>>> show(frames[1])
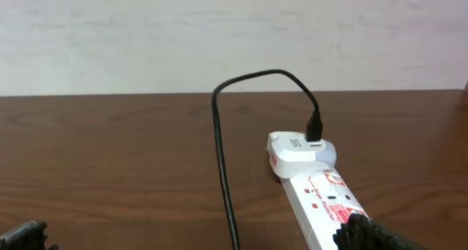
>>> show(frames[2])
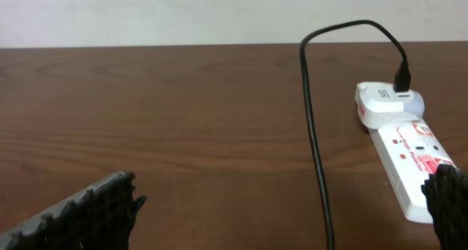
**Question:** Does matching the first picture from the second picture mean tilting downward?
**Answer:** no

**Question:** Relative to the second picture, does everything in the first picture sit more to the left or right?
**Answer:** left

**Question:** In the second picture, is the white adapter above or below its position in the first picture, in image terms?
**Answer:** above

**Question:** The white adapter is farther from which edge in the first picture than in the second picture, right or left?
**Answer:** right

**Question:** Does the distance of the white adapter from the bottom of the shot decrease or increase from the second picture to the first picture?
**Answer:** decrease

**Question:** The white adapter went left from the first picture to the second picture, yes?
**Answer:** no

